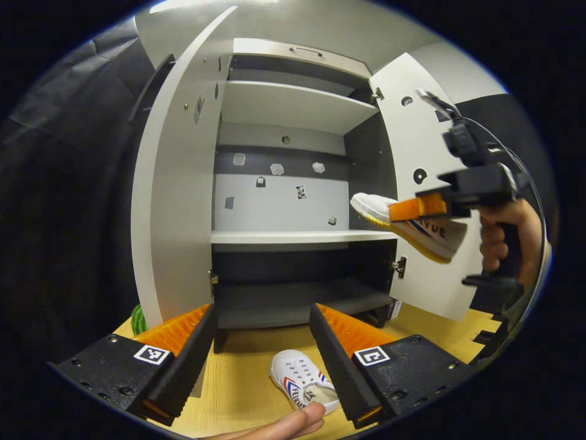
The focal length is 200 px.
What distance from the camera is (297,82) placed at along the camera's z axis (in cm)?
55.6

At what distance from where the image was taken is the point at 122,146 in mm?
502

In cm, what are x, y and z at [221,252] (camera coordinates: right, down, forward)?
(-21.9, 11.3, 56.3)

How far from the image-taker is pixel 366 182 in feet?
2.03

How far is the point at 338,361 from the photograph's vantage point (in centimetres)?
7.3

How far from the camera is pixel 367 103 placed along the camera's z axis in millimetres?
531

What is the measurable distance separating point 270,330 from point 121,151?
2.971ft

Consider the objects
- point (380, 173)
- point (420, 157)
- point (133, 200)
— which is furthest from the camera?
point (380, 173)

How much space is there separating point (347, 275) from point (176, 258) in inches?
25.12

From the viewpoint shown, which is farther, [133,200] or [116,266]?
[116,266]

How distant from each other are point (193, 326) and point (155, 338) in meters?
0.03

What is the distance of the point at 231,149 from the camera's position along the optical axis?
0.61 metres

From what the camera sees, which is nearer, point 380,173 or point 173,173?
point 173,173

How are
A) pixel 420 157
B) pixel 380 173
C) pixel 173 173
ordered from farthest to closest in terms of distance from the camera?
pixel 380 173 → pixel 420 157 → pixel 173 173

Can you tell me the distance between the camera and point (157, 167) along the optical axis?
0.10 metres

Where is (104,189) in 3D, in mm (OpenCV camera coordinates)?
(-634, -126, 419)

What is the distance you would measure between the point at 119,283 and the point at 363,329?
2.766ft

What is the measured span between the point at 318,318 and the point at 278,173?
1.971 ft

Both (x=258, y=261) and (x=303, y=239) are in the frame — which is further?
(x=258, y=261)

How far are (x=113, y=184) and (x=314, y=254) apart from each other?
0.80 meters

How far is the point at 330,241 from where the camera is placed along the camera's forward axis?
0.40 meters

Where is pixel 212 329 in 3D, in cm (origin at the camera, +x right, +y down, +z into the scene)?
(-5.8, 9.6, 11.9)

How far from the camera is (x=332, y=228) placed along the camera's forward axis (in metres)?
0.74
